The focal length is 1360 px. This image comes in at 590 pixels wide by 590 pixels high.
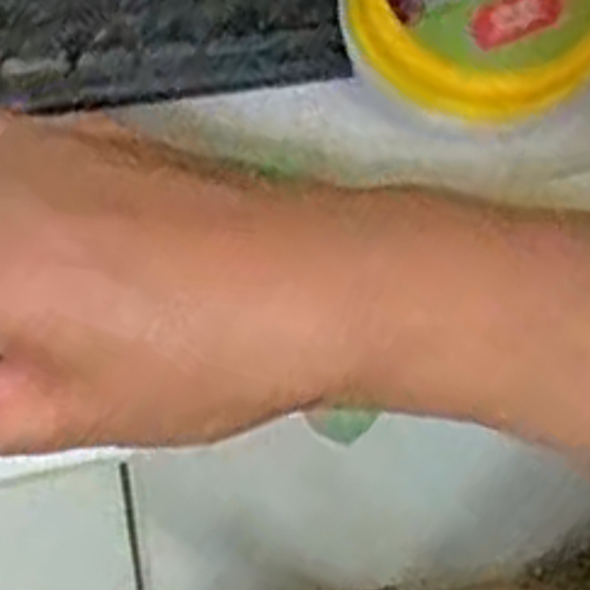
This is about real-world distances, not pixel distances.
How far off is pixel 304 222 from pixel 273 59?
0.616 ft

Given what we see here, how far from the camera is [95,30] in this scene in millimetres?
507

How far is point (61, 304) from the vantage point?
309mm

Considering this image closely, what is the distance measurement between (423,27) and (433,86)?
0.064ft

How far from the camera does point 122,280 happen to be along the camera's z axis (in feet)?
1.018

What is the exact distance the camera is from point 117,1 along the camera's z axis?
1.675 feet

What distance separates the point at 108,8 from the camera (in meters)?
0.510

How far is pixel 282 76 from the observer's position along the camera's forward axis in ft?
1.671

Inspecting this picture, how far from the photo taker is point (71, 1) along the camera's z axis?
506 millimetres

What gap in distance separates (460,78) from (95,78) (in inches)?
5.27

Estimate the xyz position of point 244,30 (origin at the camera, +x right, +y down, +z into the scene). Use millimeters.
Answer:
(-19, -97, 511)

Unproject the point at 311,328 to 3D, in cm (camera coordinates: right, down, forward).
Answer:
(0.4, 0.8, 32.0)

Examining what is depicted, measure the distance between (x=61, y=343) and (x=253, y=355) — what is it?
0.045 metres

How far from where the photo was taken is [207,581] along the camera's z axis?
0.975 meters

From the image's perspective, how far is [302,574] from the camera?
3.256 feet

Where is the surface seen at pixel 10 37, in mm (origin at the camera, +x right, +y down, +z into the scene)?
(-105, -95, 504)

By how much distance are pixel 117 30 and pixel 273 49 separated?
58 millimetres

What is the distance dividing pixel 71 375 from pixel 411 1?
212 millimetres
